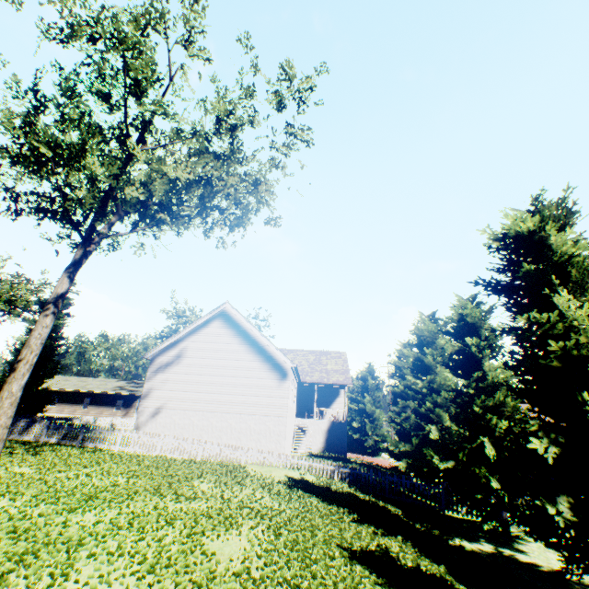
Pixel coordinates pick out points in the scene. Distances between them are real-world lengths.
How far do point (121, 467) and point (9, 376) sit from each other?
5759mm

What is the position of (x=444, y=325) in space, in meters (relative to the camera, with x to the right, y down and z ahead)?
(10.31, 2.12, 20.30)

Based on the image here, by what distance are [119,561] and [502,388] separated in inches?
558

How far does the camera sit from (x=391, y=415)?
2350 cm

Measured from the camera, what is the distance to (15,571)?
488cm

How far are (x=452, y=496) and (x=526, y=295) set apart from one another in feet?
29.3

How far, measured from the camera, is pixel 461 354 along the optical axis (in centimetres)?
1492

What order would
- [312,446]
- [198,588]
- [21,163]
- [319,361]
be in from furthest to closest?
[319,361]
[312,446]
[21,163]
[198,588]

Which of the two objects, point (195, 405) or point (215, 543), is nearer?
point (215, 543)

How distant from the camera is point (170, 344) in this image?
21.8 metres

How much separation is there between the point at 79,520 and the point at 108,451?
12.4 meters

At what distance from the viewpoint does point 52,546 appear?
18.8ft

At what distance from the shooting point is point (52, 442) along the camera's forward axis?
18.7 meters

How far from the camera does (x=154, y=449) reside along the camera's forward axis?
1909 centimetres

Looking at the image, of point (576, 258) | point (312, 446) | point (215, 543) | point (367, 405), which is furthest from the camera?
point (367, 405)

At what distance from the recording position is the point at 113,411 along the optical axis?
139 feet

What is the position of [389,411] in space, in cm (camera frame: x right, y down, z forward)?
(770, 948, 2380)

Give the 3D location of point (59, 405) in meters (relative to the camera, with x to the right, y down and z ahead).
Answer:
(-34.36, 16.20, 43.03)

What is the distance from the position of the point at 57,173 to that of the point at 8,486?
10901mm

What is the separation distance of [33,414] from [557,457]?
33105 millimetres

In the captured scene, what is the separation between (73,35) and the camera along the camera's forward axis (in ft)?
31.5

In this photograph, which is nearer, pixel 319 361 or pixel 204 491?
pixel 204 491

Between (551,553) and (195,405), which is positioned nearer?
(551,553)
